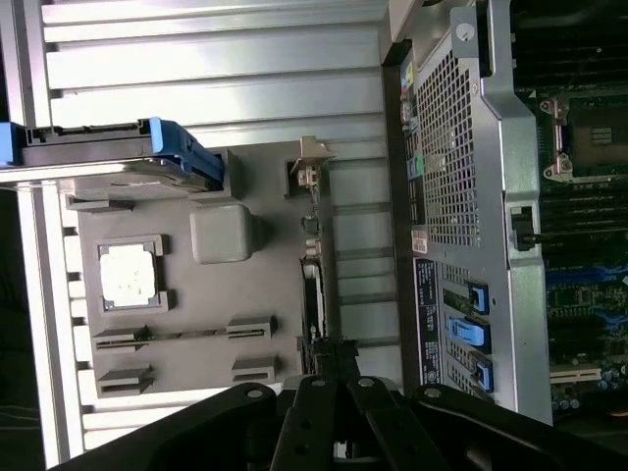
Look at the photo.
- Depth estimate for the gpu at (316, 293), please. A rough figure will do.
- 0.26 m
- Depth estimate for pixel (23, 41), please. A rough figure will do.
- 0.33 m
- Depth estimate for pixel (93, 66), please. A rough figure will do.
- 0.33 m
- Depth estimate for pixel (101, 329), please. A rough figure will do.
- 0.33 m
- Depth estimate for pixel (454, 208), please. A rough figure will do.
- 0.23 m
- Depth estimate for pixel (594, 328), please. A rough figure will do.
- 0.33 m
